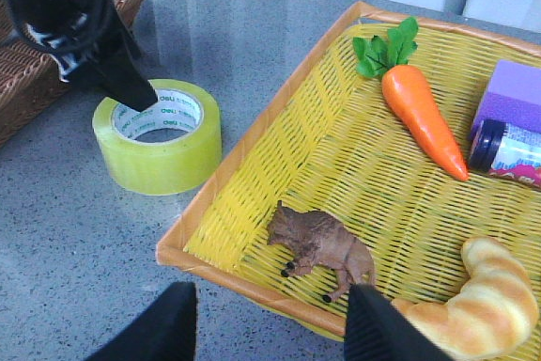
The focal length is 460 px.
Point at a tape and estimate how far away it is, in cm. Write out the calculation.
Position in the image: (169, 167)
Edge pixels: (103, 157), (218, 117)
Span in pixels = sqrt((218 - 103)^2 + (157 - 117)^2) = 122 px
True span ≈ 10.6 cm
Distance = focal length * true span / span in pixels = 460 * 10.6 / 122 = 40.0 cm
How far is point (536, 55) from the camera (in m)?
0.466
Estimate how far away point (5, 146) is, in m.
0.441
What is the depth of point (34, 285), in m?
0.352
